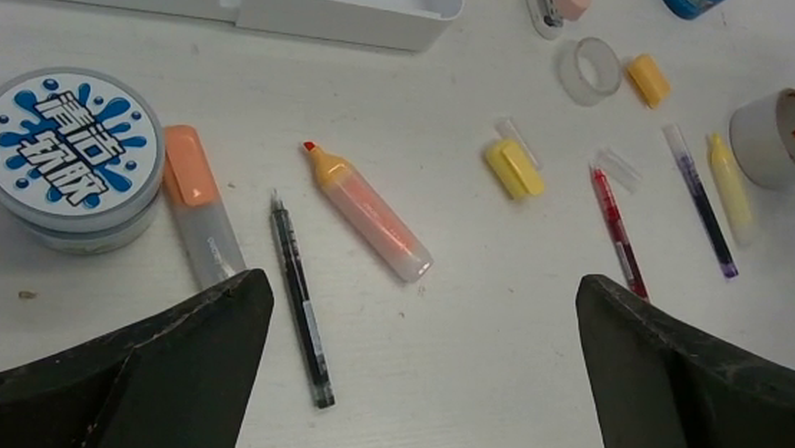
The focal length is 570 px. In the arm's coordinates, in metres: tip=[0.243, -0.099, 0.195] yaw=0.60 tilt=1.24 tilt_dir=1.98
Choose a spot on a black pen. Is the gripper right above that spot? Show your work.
Black pen: at (300, 303)
Where the gripper would land: (270, 341)
Offset right in the picture ≈ 0.013 m
Offset up in the picture ≈ 0.020 m
Picture right, in the arm's axes = (cos(yaw), sin(yaw)) = (cos(0.60), sin(0.60)) = (0.825, 0.565)
Picture up, in the arm's axes = (-sin(yaw), cos(yaw)) = (-0.565, 0.825)
Move = offset right × picture right + offset up × picture up = 0.013 × (0.825, 0.565) + 0.020 × (-0.565, 0.825) = (-0.001, 0.024) m
Target = tip + move = (0.243, -0.099) + (-0.001, 0.024) = (0.242, -0.075) m
Length of the move = √((-0.001)² + 0.024²) = 0.024 m
Lined up (within 0.02 m)? 0.024 ≥ 0.02, so no
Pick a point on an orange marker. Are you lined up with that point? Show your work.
Orange marker: at (345, 187)
Where the gripper would land: (270, 341)
Offset right in the picture ≈ 0.030 m
Offset up in the picture ≈ 0.088 m
Picture right, in the arm's axes = (cos(yaw), sin(yaw)) = (cos(0.60), sin(0.60)) = (0.825, 0.565)
Picture up, in the arm's axes = (-sin(yaw), cos(yaw)) = (-0.565, 0.825)
Move = offset right × picture right + offset up × picture up = 0.030 × (0.825, 0.565) + 0.088 × (-0.565, 0.825) = (-0.025, 0.090) m
Target = tip + move = (0.243, -0.099) + (-0.025, 0.090) = (0.218, -0.009) m
Length of the move = √((-0.025)² + 0.090²) = 0.093 m
Lined up (within 0.02 m)? 0.093 ≥ 0.02, so no
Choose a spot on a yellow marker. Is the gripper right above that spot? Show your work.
Yellow marker: at (728, 177)
Where the gripper would land: (270, 341)
Offset right in the picture ≈ 0.379 m
Offset up in the picture ≈ 0.161 m
Picture right, in the arm's axes = (cos(yaw), sin(yaw)) = (cos(0.60), sin(0.60)) = (0.825, 0.565)
Picture up, in the arm's axes = (-sin(yaw), cos(yaw)) = (-0.565, 0.825)
Move = offset right × picture right + offset up × picture up = 0.379 × (0.825, 0.565) + 0.161 × (-0.565, 0.825) = (0.222, 0.347) m
Target = tip + move = (0.243, -0.099) + (0.222, 0.347) = (0.465, 0.248) m
Length of the move = √(0.222² + 0.347²) = 0.412 m
Lined up (within 0.02 m)? 0.412 ≥ 0.02, so no
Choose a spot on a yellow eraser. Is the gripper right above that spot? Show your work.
Yellow eraser: at (645, 72)
Where the gripper would land: (270, 341)
Offset right in the picture ≈ 0.277 m
Offset up in the picture ≈ 0.232 m
Picture right, in the arm's axes = (cos(yaw), sin(yaw)) = (cos(0.60), sin(0.60)) = (0.825, 0.565)
Picture up, in the arm's axes = (-sin(yaw), cos(yaw)) = (-0.565, 0.825)
Move = offset right × picture right + offset up × picture up = 0.277 × (0.825, 0.565) + 0.232 × (-0.565, 0.825) = (0.097, 0.348) m
Target = tip + move = (0.243, -0.099) + (0.097, 0.348) = (0.340, 0.249) m
Length of the move = √(0.097² + 0.348²) = 0.361 m
Lined up (within 0.02 m)? 0.361 ≥ 0.02, so no
